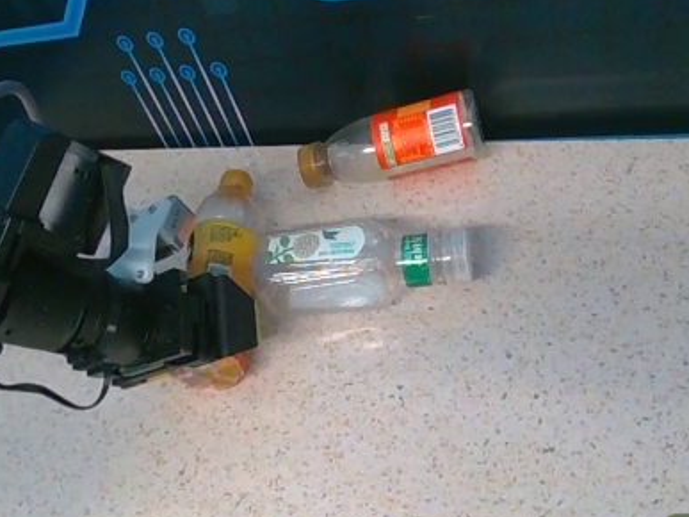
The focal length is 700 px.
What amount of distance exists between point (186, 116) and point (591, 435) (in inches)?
20.16

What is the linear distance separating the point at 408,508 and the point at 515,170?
30.3 cm

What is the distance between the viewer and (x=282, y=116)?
703mm

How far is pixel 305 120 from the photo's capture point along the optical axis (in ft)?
2.283

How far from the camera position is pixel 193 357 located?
45.1cm

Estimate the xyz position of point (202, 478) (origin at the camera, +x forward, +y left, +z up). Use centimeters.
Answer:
(48.9, 10.3, -15.8)

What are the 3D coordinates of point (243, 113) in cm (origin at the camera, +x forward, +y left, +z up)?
(71.2, 10.4, 14.7)

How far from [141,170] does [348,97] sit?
25.0 cm

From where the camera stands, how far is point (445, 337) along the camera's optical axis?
51.4cm

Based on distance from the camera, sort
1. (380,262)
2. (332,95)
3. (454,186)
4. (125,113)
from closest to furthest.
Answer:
1. (380,262)
2. (454,186)
3. (332,95)
4. (125,113)

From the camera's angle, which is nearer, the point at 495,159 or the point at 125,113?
the point at 495,159

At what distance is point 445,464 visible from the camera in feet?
1.480

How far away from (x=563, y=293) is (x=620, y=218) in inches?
3.15

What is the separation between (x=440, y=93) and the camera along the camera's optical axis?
629 millimetres

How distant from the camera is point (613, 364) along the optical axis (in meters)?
0.466

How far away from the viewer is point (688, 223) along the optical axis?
0.523 metres

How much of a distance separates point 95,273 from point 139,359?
7.0 cm

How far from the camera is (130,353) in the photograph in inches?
17.17

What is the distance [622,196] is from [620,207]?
11 millimetres

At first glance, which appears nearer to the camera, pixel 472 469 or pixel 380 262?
pixel 472 469

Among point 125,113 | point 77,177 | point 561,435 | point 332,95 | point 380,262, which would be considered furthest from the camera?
point 125,113

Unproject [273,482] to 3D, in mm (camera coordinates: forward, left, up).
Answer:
(474, 49, -155)

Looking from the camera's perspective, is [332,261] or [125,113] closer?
[332,261]
